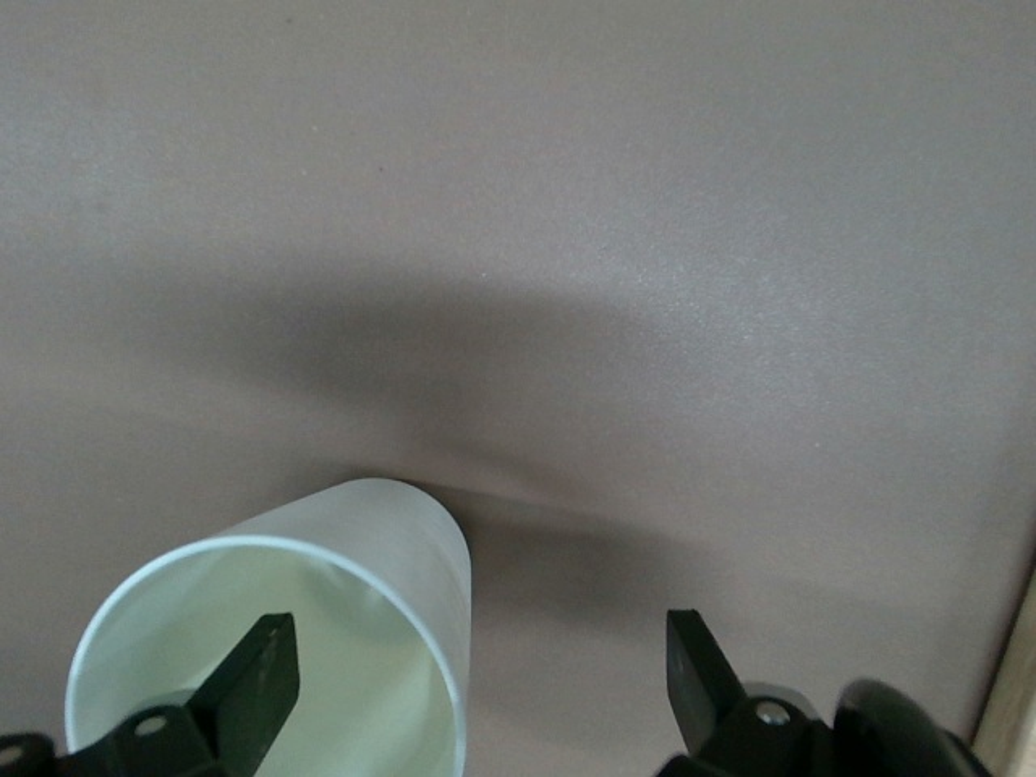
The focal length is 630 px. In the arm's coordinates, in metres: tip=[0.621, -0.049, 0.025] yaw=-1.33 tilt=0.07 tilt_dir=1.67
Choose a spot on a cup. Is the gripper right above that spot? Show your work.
Cup: at (365, 559)
Spot straight below the gripper: (480, 618)
Offset right in the image ≈ -0.014 m
Offset up in the image ≈ 0.035 m
Image right, in the arm's axes = (cos(yaw), sin(yaw)) = (cos(-1.33), sin(-1.33)) = (0.238, -0.971)
Image up, in the arm's axes = (-sin(yaw), cos(yaw)) = (0.971, 0.238)
Move = offset right × image right + offset up × image up = -0.014 × (0.238, -0.971) + 0.035 × (0.971, 0.238) = (0.031, 0.022) m
Target = tip + move = (0.621, -0.049) + (0.031, 0.022) = (0.652, -0.027) m
Distance to move = √(0.031² + 0.022²) = 0.038 m
Lined up (within 0.02 m)? 0.038 ≥ 0.02, so no
